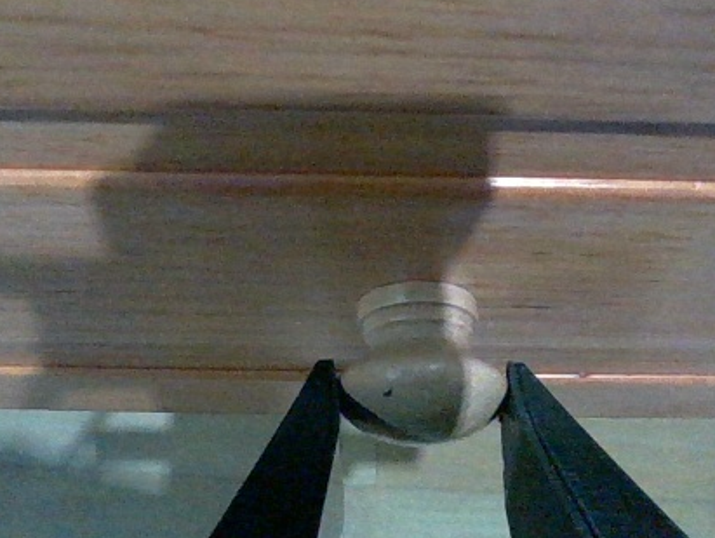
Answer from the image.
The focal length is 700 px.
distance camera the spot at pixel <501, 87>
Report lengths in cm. 6.3 cm
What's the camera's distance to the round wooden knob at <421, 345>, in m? 0.091 m
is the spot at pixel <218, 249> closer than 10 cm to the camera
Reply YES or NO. YES
